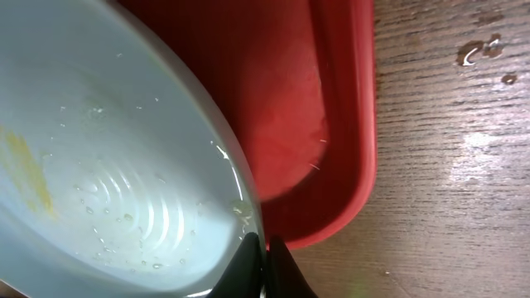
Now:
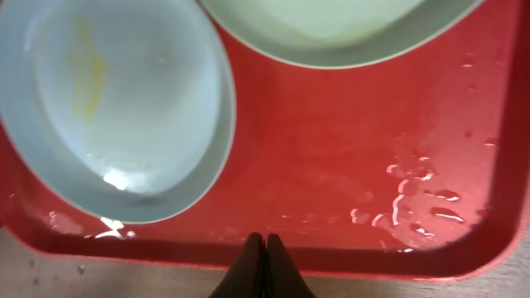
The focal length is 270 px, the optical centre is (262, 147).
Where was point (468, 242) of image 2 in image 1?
[307, 188]
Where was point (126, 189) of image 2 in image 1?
out of view
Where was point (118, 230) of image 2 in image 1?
out of view
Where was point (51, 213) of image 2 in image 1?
out of view
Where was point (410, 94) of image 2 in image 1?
out of view
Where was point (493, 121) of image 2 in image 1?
out of view
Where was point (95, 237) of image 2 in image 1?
out of view
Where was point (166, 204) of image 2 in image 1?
out of view
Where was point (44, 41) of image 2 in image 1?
out of view
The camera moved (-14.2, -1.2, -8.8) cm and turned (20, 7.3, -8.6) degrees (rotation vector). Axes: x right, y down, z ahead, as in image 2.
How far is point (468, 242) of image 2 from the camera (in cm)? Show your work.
Match in image 1: (307, 188)
Lens distortion: small
Without the rotation = (307, 188) rotated by (-20, -7.3, 8.6) degrees = (260, 298)
Disparity in x = 260 - 468 = -208 px
Pixels from centre = 260 - 262 = -2 px
Depth = (focal length × move right - pixels from centre × move ahead) / disparity = (270 × (-14.2) - (-2) × (-8.8)) / (-208) = (-3834 - 17.6) / (-208) = -3851.6 / (-208) = 18.5 cm
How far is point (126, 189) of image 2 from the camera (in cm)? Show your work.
Match in image 1: out of view, so can't triangulate
Estimated depth ≈ 22.3 cm
